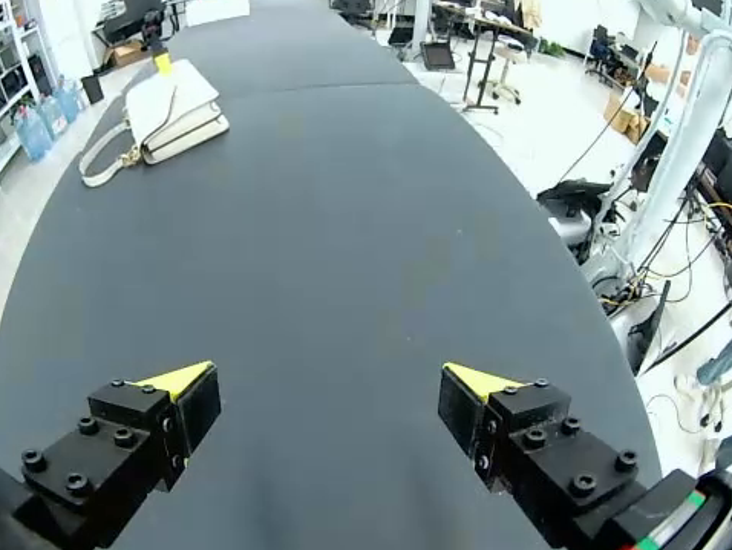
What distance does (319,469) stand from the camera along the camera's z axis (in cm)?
19.6

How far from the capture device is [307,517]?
0.572ft

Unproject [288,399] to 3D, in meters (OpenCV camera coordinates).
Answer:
(-0.055, 0.093, 0.224)

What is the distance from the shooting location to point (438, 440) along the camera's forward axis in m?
0.214

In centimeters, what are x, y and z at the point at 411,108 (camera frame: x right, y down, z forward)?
(8.3, -27.9, 49.4)

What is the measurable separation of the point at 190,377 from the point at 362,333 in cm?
17.6

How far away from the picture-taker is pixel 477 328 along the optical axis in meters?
0.270

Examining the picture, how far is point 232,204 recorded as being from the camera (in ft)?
1.092

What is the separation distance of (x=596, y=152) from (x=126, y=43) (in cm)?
645.3

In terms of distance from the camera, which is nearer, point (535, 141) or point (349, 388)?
point (349, 388)

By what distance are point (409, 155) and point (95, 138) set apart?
0.591m

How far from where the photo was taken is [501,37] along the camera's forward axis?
77.23 inches

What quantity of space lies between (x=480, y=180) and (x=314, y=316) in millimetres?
276

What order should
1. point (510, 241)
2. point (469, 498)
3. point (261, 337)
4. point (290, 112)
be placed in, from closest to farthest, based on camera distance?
point (469, 498) < point (261, 337) < point (510, 241) < point (290, 112)

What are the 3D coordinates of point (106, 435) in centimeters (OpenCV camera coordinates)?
(-6.1, 4.1, 5.3)

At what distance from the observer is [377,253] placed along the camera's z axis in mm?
308

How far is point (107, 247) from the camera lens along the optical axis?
11.19 inches

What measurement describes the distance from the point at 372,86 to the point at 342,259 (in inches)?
16.39

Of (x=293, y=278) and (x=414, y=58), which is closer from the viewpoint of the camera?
(x=293, y=278)

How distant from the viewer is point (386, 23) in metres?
3.758

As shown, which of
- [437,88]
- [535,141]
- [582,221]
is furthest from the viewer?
[535,141]

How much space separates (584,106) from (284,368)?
4260 mm
